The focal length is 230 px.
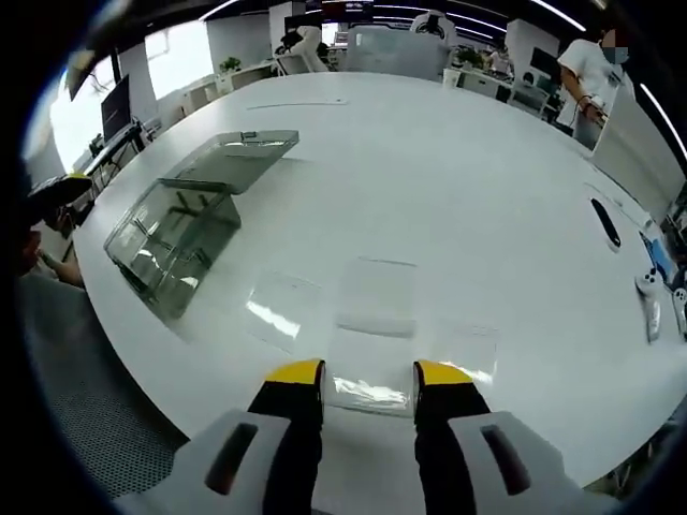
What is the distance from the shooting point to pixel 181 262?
133 millimetres

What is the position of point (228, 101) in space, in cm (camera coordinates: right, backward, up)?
(-51.8, -60.1, 62.7)

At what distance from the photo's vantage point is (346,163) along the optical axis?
259 millimetres

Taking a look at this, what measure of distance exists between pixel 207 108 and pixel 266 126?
58.9 centimetres

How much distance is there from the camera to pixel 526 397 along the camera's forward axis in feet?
0.359

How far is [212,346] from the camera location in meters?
0.133

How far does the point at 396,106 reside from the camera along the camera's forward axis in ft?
1.351

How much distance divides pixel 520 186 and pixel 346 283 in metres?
0.280

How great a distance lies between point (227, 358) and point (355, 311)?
0.100 m

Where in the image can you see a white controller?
[648, 288]

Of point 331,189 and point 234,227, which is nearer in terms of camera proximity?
point 234,227

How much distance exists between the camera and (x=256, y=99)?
21.10 inches

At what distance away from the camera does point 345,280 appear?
167 mm

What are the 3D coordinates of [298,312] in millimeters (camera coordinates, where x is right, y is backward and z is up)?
(-43, -151, -35)

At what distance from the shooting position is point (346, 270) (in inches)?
6.75

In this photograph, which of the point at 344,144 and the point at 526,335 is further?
the point at 344,144

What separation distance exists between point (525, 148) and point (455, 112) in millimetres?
191

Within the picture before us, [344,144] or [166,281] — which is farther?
[344,144]

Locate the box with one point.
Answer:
(173, 240)
